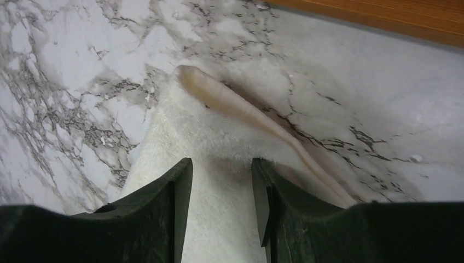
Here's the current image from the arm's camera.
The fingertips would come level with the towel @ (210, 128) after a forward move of 2 centimetres.
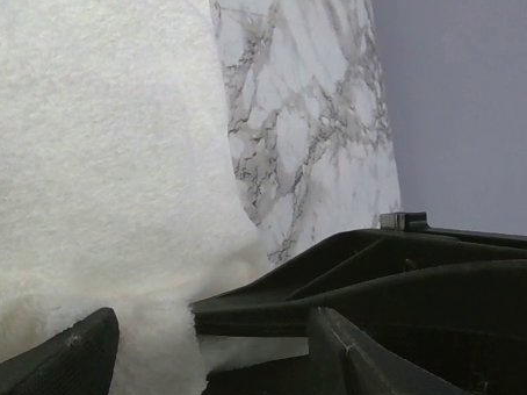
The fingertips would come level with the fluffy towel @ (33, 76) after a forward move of 5 centimetres.
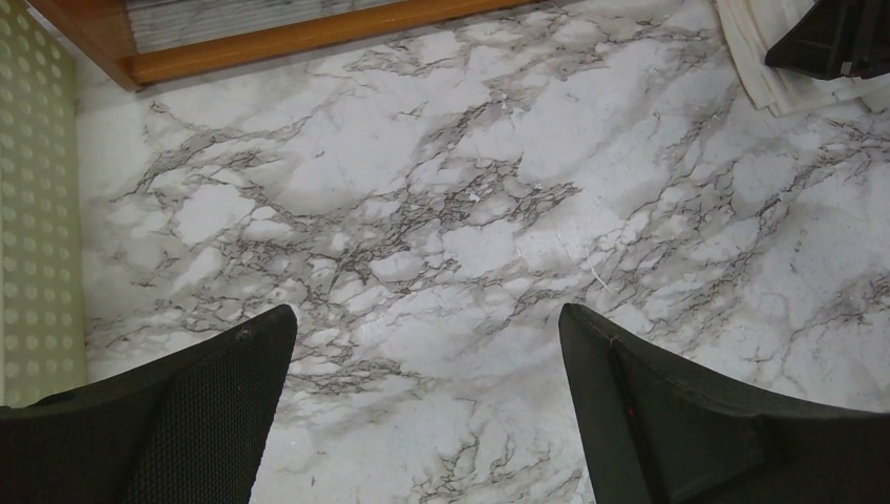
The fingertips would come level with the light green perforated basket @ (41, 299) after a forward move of 8 centimetres.
